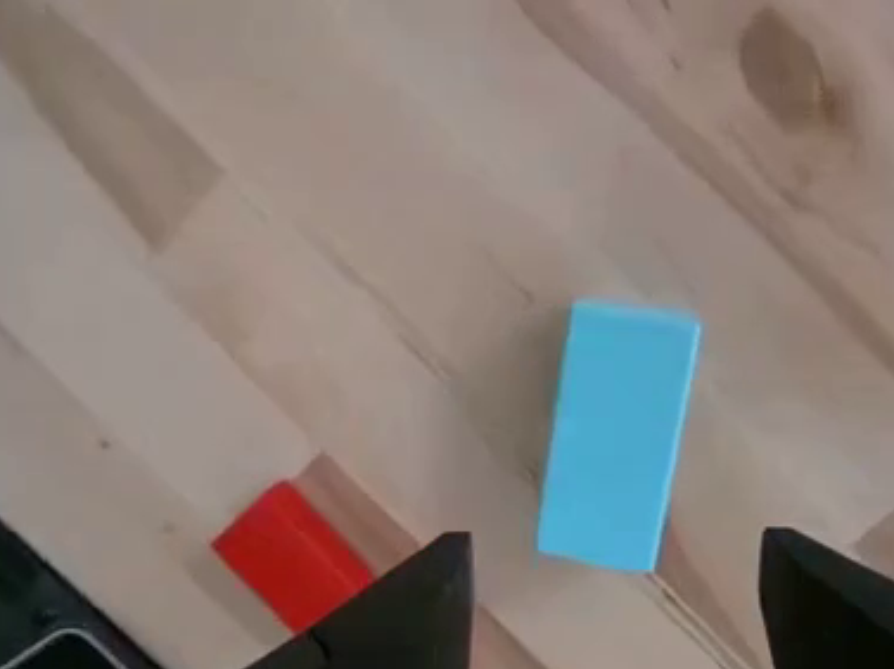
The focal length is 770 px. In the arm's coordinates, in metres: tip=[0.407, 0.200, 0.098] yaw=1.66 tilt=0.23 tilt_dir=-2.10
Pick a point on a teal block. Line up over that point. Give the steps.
Teal block: at (615, 437)
Where the gripper would land: (659, 441)
Offset right in the picture ≈ -0.010 m
Offset up in the picture ≈ 0.001 m
Picture right, in the arm's axes = (cos(yaw), sin(yaw)) = (cos(1.66), sin(1.66)) = (-0.089, 0.996)
Picture up, in the arm's axes = (-sin(yaw), cos(yaw)) = (-0.996, -0.089)
Move = offset right × picture right + offset up × picture up = -0.010 × (-0.089, 0.996) + 0.001 × (-0.996, -0.089) = (0.000, -0.010) m
Target = tip + move = (0.407, 0.200) + (0.000, -0.010) = (0.407, 0.190) m
Distance to move = √(0.000² + (-0.010)²) = 0.010 m
Lined up before the move (within 0.02 m)? 0.010 < 0.02, so yes
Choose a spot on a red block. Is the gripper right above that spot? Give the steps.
Red block: at (292, 551)
Where the gripper would land: (659, 441)
Offset right in the picture ≈ -0.101 m
Offset up in the picture ≈ -0.038 m
Picture right, in the arm's axes = (cos(yaw), sin(yaw)) = (cos(1.66), sin(1.66)) = (-0.089, 0.996)
Picture up, in the arm's axes = (-sin(yaw), cos(yaw)) = (-0.996, -0.089)
Move = offset right × picture right + offset up × picture up = -0.101 × (-0.089, 0.996) + (-0.038) × (-0.996, -0.089) = (0.047, -0.097) m
Target = tip + move = (0.407, 0.200) + (0.047, -0.097) = (0.454, 0.103) m
Distance to move = √(0.047² + (-0.097)²) = 0.108 m
Lined up (within 0.02 m)? 0.108 ≥ 0.02, so no
